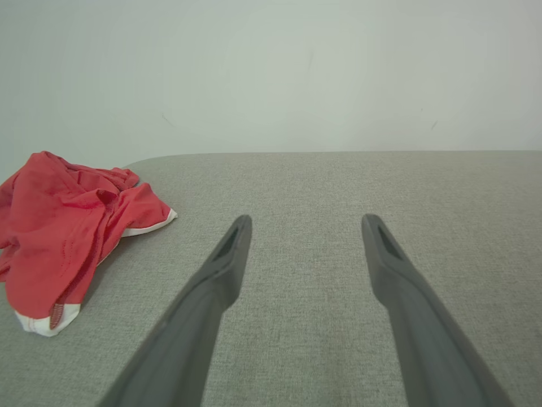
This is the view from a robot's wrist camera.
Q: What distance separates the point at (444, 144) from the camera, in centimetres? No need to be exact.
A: About 57 centimetres.
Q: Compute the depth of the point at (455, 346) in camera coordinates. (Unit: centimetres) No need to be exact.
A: It's roughly 5 centimetres from the lens.
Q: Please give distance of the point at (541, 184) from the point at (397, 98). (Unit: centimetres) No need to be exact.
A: Around 32 centimetres, point to point.
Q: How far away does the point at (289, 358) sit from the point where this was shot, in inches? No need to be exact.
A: That's 7 inches.
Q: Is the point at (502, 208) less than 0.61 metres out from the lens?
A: yes
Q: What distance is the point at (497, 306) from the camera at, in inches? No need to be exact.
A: 7 inches from the camera.
